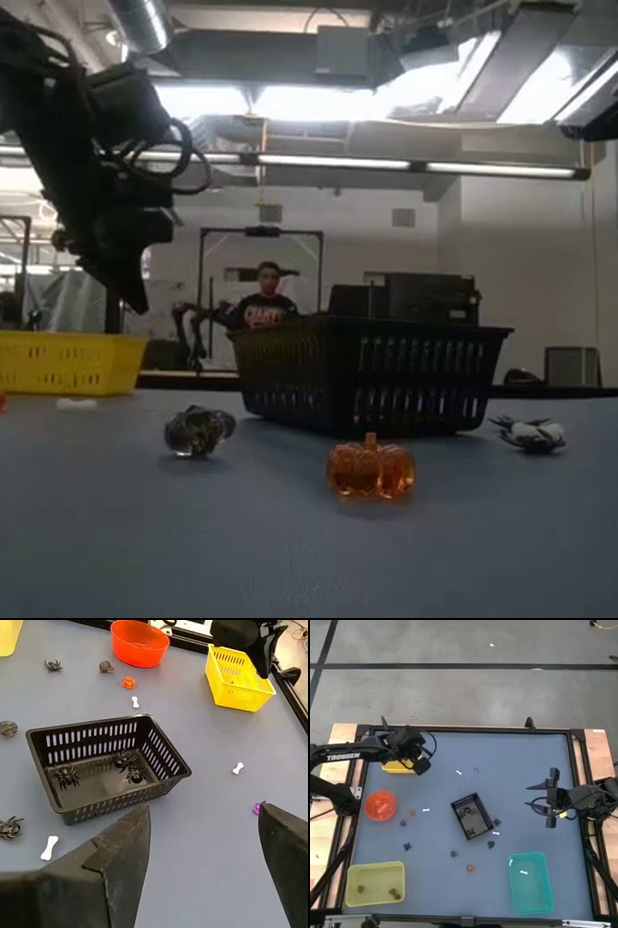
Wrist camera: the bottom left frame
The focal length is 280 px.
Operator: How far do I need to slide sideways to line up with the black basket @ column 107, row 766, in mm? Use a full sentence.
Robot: Lining my fingers up with the black basket @ column 107, row 766 takes a sideways move of 102 mm left.
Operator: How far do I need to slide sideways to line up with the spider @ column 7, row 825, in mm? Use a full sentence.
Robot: Lining my fingers up with the spider @ column 7, row 825 takes a sideways move of 180 mm left.
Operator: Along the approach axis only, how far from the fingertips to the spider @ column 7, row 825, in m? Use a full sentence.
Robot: The gripper's remaining advance to be level with the spider @ column 7, row 825 is 0.144 m.
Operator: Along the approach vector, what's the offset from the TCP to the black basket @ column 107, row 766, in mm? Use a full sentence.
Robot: Measured along the approach axis, the fingertips are short of the black basket @ column 107, row 766 by 248 mm.
